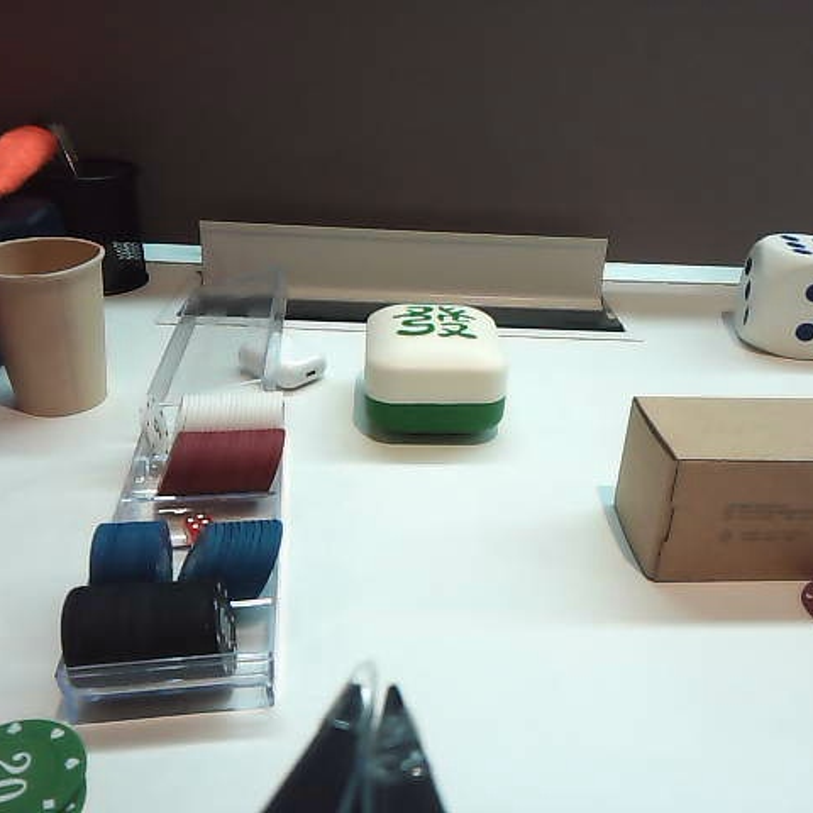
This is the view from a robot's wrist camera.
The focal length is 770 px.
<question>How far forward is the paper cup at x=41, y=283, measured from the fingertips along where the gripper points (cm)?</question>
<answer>34.6</answer>
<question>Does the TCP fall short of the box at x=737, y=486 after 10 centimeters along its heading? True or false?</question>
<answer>True</answer>
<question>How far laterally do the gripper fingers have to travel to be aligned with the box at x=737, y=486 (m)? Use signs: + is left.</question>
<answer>-0.138</answer>
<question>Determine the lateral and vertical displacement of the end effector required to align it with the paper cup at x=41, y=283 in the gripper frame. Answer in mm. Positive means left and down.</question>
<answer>(220, 69)</answer>
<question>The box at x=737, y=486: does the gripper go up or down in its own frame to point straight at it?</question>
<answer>down</answer>
